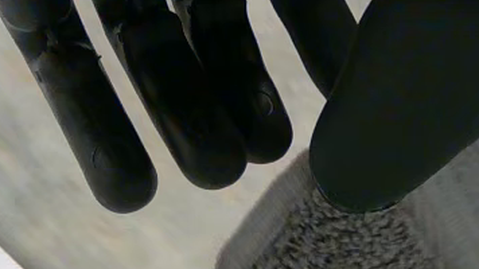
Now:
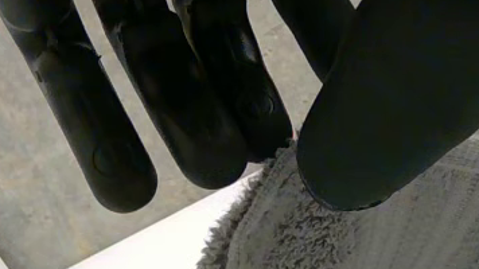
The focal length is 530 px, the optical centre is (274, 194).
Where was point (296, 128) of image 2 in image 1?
hidden
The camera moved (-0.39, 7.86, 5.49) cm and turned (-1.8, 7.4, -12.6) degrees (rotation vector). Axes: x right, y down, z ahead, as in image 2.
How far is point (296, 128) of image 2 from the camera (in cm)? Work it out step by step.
In image 1: hidden, so can't triangulate
Depth: about 65.6 cm
